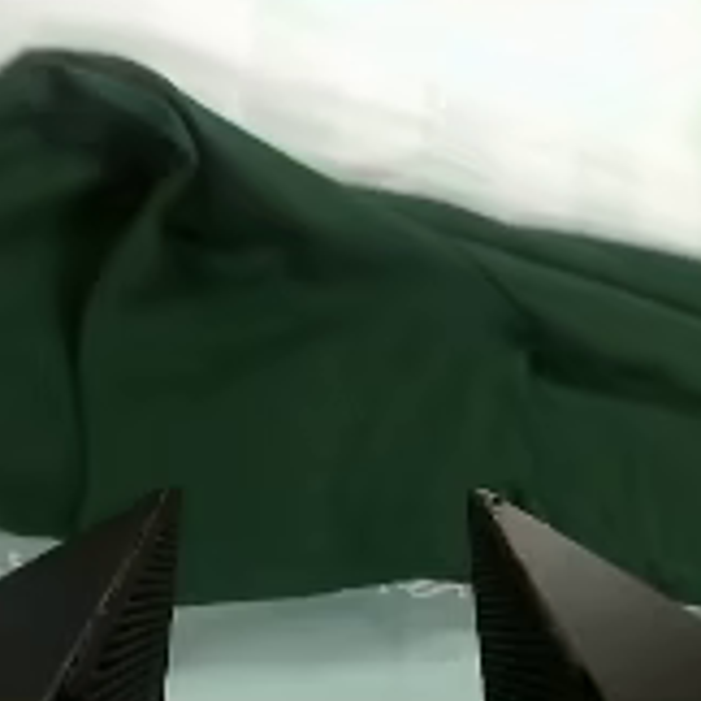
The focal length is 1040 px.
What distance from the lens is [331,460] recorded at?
383mm

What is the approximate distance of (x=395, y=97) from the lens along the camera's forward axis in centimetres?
43.3

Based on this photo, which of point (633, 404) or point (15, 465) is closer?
point (15, 465)

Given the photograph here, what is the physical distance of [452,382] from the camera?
41.6 centimetres

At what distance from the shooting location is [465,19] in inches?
18.09

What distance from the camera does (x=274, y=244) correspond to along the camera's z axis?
0.384 meters

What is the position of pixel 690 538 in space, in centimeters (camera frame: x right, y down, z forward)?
(15.1, 8.4, 46.3)

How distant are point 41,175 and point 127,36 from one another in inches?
2.71

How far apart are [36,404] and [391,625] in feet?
0.494

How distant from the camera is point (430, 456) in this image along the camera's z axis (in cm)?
40.5

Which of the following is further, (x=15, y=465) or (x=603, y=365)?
(x=603, y=365)

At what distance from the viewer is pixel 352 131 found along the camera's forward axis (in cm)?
41.9

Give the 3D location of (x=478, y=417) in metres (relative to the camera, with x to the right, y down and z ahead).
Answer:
(0.051, 0.027, 0.419)

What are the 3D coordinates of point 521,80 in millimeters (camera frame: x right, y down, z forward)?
(77, -121, 468)

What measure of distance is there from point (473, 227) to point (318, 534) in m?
0.148

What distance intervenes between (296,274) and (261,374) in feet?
0.132

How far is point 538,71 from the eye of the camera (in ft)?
1.557

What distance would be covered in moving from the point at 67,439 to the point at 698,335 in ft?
0.957

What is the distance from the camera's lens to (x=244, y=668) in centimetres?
35.1

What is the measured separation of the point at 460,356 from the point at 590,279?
83mm
